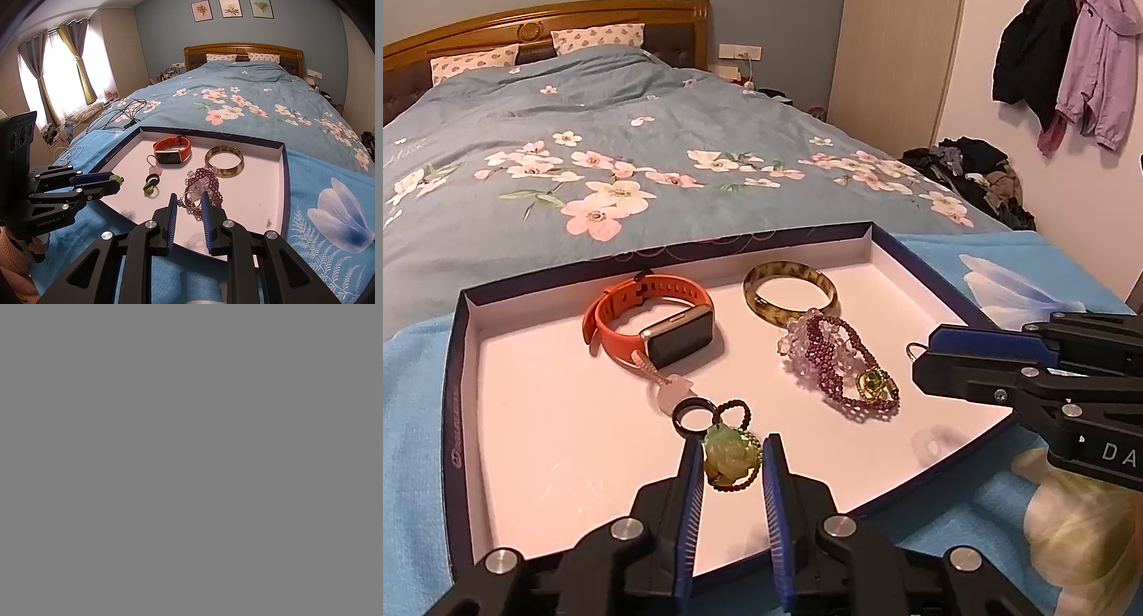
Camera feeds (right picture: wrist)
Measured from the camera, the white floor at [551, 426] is seventeen centimetres away.
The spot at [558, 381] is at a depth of nineteen centimetres.
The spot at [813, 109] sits two hundred forty-eight centimetres from the camera.
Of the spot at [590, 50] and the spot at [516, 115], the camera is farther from the spot at [590, 50].
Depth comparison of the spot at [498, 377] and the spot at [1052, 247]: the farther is the spot at [1052, 247].
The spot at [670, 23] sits one hundred sixty-nine centimetres from the camera.
